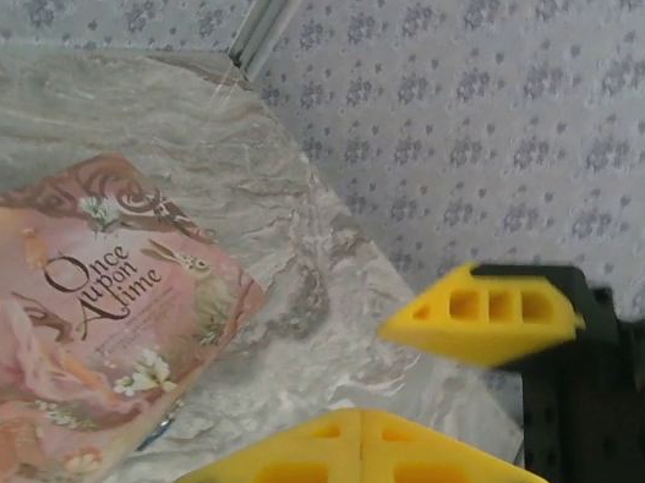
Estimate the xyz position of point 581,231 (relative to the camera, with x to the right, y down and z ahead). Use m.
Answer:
(0.329, -0.013, 0.587)

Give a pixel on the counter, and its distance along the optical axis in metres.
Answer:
(323,268), 0.600 metres

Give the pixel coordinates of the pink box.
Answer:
(78, 329)

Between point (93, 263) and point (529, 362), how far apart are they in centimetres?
28.9

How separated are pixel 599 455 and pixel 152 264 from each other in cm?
31.1

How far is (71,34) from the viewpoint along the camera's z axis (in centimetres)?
58.5

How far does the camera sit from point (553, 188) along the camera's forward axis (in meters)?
0.59

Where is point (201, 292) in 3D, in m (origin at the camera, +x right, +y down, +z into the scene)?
(-0.093, 0.040, 0.375)

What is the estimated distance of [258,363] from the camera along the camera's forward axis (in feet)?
1.54

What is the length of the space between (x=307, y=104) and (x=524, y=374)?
65.1 cm

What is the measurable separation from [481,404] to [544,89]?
0.41 metres

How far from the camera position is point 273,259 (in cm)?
56.1

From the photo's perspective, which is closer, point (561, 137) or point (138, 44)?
point (561, 137)

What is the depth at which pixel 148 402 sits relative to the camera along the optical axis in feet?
1.00

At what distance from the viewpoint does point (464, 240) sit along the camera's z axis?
0.68 m

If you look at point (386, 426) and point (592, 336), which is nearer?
point (386, 426)

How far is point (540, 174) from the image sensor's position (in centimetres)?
59.9

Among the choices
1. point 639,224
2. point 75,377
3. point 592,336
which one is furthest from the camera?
point 639,224

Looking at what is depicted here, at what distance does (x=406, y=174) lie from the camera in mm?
710
